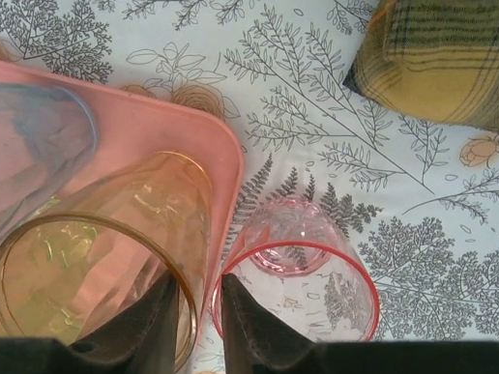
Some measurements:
Answer: to be horizontally centred in the photo, the cloth at column 432, row 62 moves left.
To line up with the gripper, the pink tray at column 138, row 126 must be moved to the right in this image.
toward the pink tray at column 138, row 126, the camera-relative depth direction for the cloth at column 432, row 62: farther
